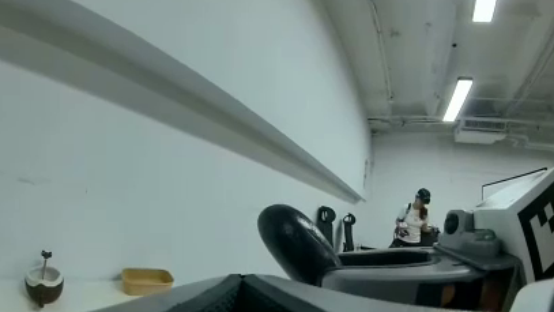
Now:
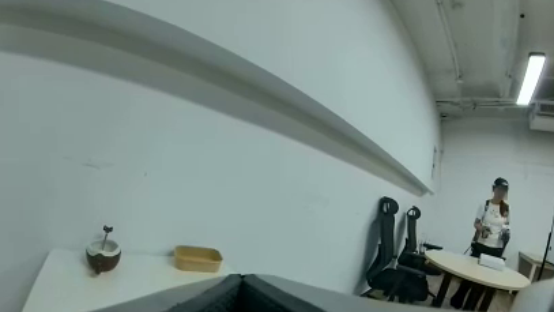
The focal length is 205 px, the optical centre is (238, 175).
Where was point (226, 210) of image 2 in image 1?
[173, 227]
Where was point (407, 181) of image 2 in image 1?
[342, 191]
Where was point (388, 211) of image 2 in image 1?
[326, 219]
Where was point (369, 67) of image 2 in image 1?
[310, 87]
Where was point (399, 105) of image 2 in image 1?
[335, 122]
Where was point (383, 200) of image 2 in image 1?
[321, 210]
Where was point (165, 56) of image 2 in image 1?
[113, 63]
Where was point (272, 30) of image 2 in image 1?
[225, 47]
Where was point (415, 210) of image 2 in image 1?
[351, 217]
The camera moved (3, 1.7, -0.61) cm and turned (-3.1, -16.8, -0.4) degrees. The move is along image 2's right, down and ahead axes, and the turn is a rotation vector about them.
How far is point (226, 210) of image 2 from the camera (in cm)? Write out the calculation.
Match in image 1: (173, 227)
Lens distortion: small
Without the rotation = (173, 227) rotated by (3.1, 16.8, 0.4) degrees = (235, 213)
Parallax in x = 235 - 226 = 9 px, too small to triangulate
Depth by eye ≈ 83.0 cm
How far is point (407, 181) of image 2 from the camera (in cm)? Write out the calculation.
Match in image 1: (342, 191)
Lens distortion: too large to triangulate
Depth by eye ≈ 211.1 cm
